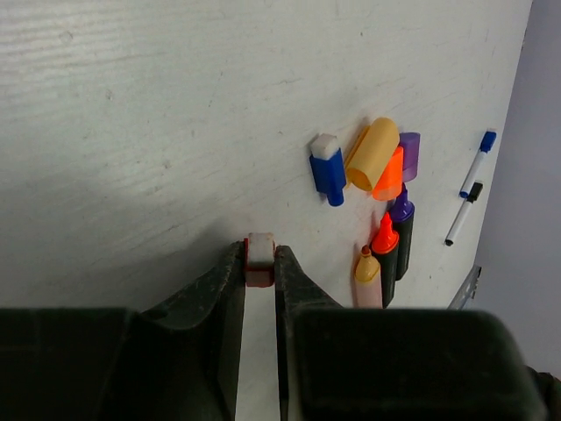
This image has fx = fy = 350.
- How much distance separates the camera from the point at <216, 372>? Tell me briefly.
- Around 7.4cm.
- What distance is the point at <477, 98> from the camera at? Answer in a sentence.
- The point at <477, 98> sits about 38.5cm away.
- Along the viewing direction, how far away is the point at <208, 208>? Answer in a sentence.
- The camera is 13.3cm from the point at <208, 208>.
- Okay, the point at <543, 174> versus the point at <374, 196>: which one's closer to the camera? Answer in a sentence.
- The point at <374, 196> is in front.
